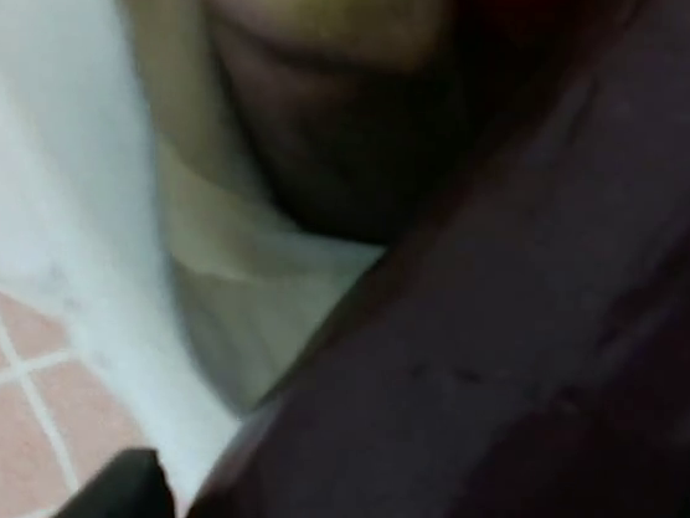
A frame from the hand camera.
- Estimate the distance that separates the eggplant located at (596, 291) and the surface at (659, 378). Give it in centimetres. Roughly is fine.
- roughly 1 cm
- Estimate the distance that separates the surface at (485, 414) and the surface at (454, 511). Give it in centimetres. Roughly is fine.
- roughly 1 cm
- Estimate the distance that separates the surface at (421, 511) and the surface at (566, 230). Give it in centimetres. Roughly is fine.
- roughly 3 cm
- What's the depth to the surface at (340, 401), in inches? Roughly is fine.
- I'd estimate 4 in.
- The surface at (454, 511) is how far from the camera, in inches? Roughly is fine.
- About 4 in.
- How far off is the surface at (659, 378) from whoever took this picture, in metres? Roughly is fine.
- I'd estimate 0.10 m.
